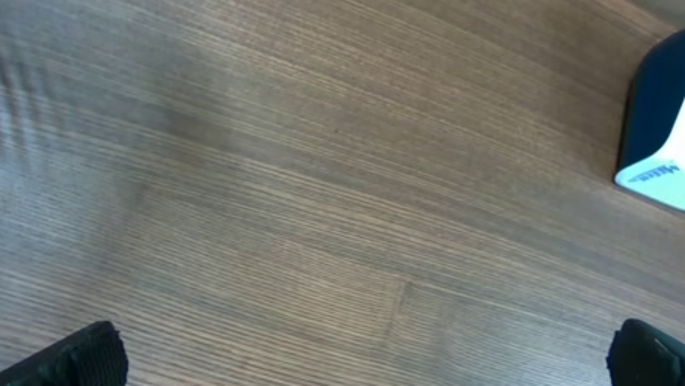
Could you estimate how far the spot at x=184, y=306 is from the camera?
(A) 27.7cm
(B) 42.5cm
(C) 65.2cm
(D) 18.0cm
A
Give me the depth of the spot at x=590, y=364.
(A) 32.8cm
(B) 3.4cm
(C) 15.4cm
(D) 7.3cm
A
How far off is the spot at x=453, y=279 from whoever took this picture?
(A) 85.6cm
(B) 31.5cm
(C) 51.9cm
B
